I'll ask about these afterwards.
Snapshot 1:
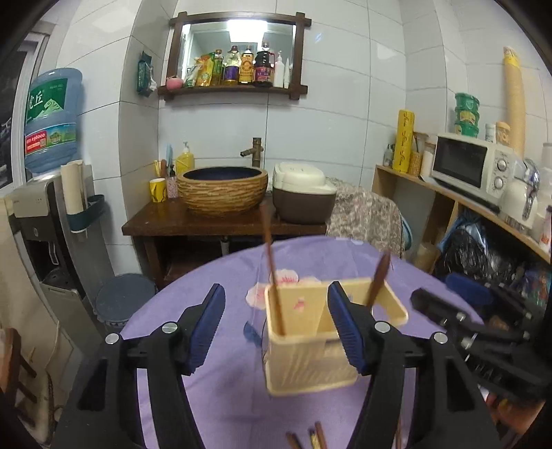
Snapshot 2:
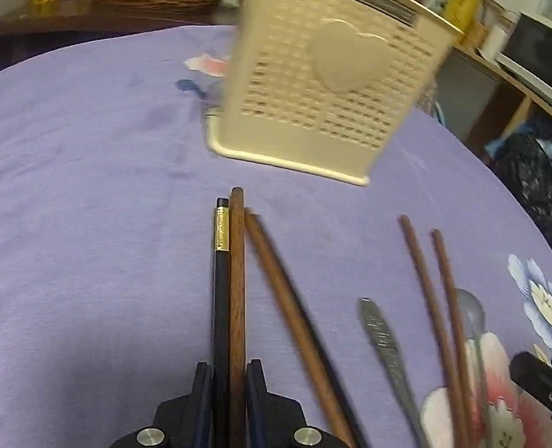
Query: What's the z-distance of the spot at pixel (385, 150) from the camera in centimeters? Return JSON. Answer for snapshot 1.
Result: {"value_cm": 113.9}
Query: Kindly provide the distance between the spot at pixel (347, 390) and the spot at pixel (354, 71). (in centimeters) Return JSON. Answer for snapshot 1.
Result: {"value_cm": 138.7}
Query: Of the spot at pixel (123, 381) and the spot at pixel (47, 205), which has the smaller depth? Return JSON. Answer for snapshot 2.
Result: {"value": "spot at pixel (123, 381)"}
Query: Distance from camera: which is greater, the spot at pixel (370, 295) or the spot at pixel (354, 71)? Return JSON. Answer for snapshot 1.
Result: {"value": "spot at pixel (354, 71)"}
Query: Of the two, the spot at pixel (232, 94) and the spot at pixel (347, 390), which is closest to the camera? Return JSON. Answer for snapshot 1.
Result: {"value": "spot at pixel (347, 390)"}
